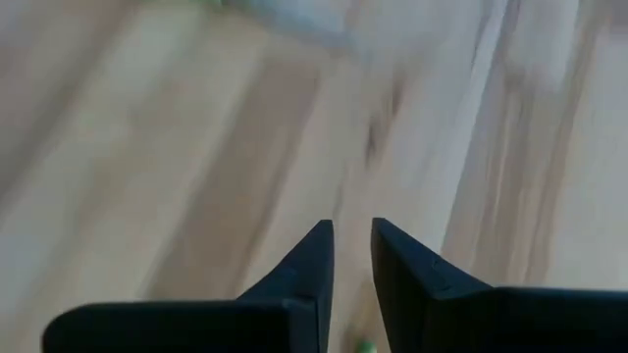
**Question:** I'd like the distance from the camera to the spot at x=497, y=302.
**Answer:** 0.039 meters

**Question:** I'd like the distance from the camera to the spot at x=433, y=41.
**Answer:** 0.197 meters

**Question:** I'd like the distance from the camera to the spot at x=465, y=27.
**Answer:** 0.201 meters

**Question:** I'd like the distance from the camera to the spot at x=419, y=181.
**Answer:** 0.173 meters

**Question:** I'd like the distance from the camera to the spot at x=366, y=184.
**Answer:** 0.172 meters

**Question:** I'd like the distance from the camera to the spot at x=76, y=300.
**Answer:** 0.155 meters

